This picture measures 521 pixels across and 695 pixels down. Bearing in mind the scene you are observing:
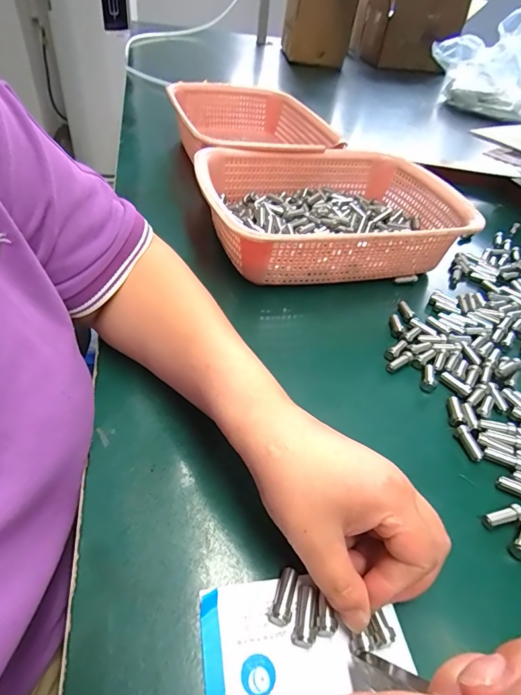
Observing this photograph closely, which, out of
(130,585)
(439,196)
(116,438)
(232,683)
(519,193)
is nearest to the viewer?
(232,683)

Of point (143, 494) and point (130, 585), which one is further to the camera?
point (143, 494)

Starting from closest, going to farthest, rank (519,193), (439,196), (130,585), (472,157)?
1. (130,585)
2. (439,196)
3. (519,193)
4. (472,157)

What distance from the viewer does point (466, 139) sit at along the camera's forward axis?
1.022m

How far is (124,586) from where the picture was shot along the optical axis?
0.217 metres

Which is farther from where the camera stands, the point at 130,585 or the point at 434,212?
the point at 434,212

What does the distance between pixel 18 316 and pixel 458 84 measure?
1.481 meters

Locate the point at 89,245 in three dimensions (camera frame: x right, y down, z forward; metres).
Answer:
(-0.114, -0.067, 0.272)

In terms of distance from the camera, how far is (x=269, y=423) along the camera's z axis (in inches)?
8.65

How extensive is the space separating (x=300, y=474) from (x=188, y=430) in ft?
0.365

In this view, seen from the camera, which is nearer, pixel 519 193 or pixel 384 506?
pixel 384 506

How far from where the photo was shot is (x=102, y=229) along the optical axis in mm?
279

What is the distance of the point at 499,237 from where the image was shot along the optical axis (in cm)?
56.1

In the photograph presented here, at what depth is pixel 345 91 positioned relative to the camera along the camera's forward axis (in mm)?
1347

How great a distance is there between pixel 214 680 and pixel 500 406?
0.287m

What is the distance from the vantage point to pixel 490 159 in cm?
87.6

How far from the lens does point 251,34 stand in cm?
169.8

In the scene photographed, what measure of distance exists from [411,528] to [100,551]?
0.167 m

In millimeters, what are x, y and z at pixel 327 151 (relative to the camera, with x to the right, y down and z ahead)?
(89, -263, 554)

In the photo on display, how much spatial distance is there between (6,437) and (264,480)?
0.436 feet

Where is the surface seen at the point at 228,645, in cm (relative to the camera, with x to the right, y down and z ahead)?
(-1.6, 15.0, 20.5)

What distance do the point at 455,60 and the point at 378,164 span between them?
0.936m
